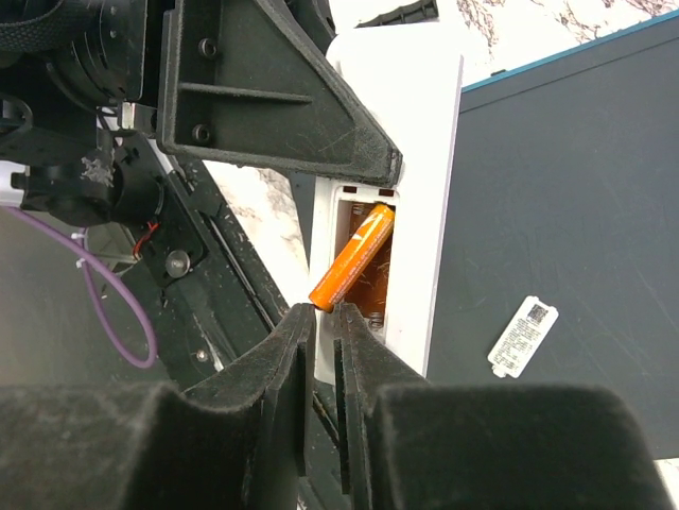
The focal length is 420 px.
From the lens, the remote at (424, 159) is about 13.6 centimetres away.
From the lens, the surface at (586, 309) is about 28.7 centimetres away.
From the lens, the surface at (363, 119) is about 13.1 centimetres away.
